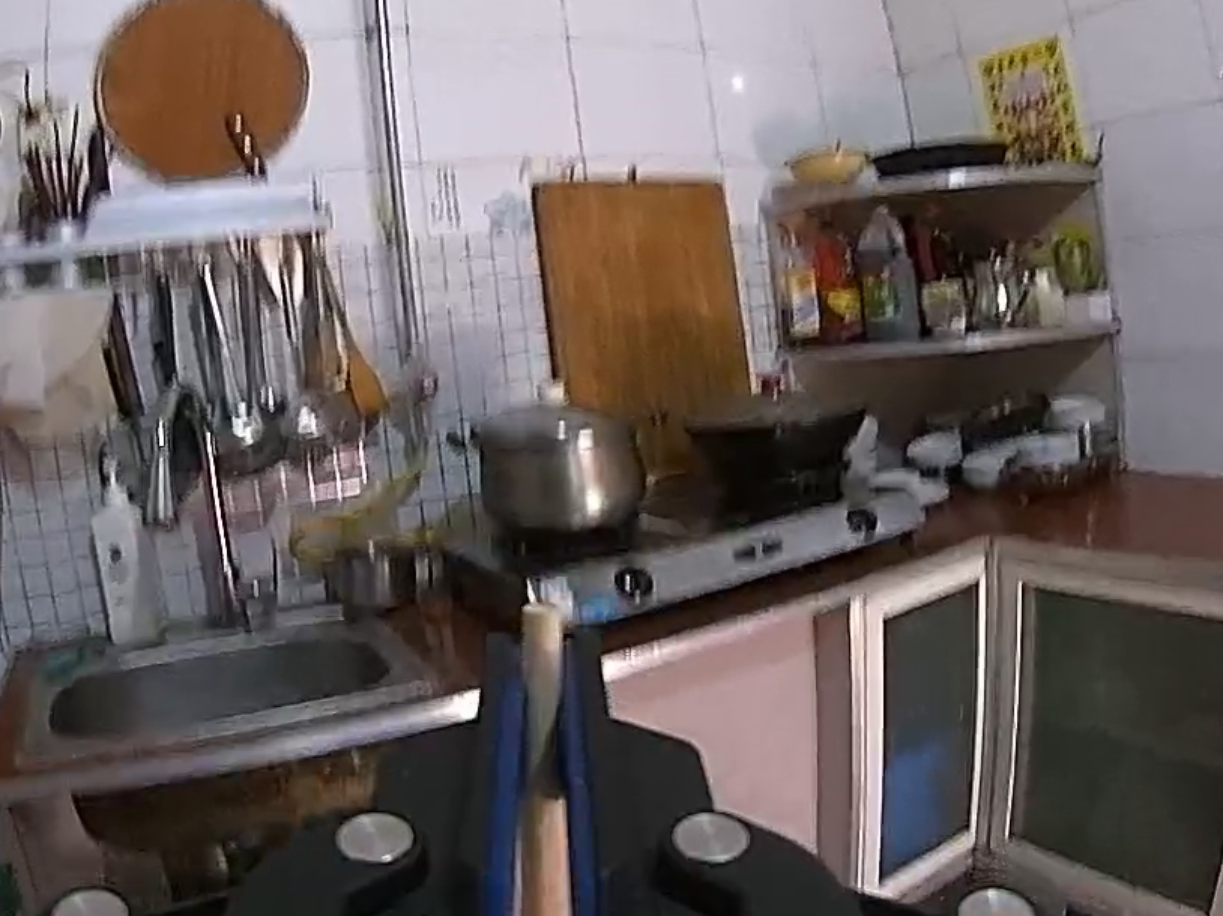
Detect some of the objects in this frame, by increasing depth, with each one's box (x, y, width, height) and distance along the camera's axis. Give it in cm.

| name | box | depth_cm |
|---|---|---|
| stainless steel sink | [24, 616, 413, 142] | 111.3 |
| gas stove | [446, 482, 478, 143] | 125.8 |
| stainless steel pot | [473, 399, 173, 136] | 128.7 |
| white soap bottle | [92, 453, 75, 194] | 134.2 |
| metal ladle | [197, 252, 87, 224] | 137.9 |
| black wok | [684, 398, 181, 101] | 143.0 |
| stainless steel pot | [323, 538, 96, 81] | 145.6 |
| metal ladle | [279, 237, 83, 219] | 145.9 |
| rectangular wooden cutting board | [533, 179, 218, 294] | 177.1 |

